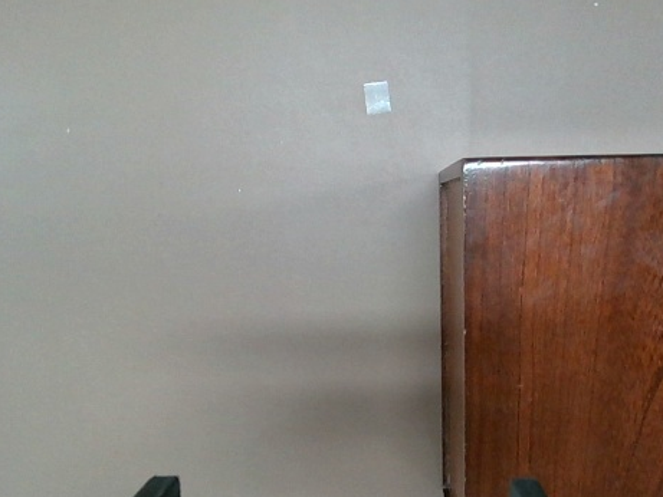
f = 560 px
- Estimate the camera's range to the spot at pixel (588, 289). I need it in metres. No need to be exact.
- About 0.35m.
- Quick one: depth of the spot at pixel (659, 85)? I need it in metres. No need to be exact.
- Its depth is about 0.53m.
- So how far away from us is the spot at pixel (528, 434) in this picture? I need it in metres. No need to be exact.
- The depth is 0.36m.
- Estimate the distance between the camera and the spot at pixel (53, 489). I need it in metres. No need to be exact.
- Roughly 0.64m.
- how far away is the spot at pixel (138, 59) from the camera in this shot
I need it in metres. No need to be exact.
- That's 0.58m.
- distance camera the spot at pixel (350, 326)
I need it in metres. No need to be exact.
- 0.58m, roughly.
